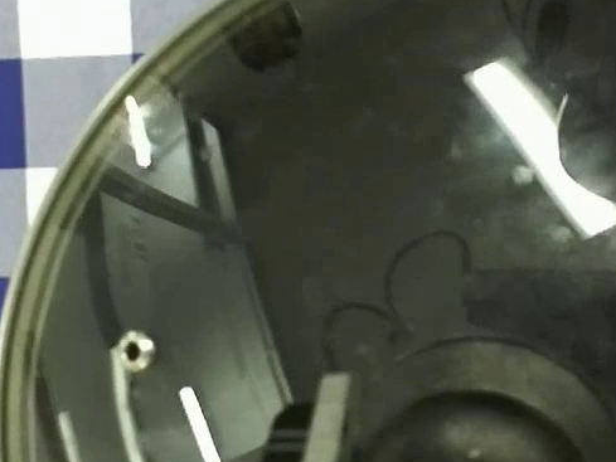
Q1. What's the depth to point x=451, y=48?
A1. Roughly 0.193 meters

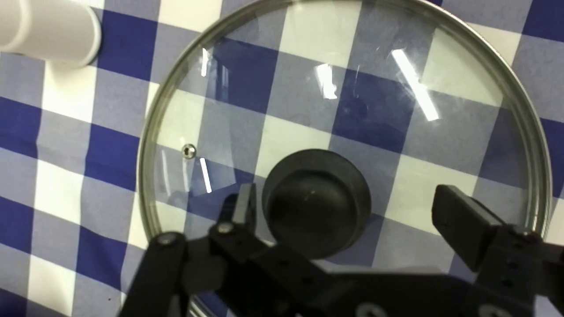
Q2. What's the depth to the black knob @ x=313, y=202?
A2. Roughly 0.148 meters

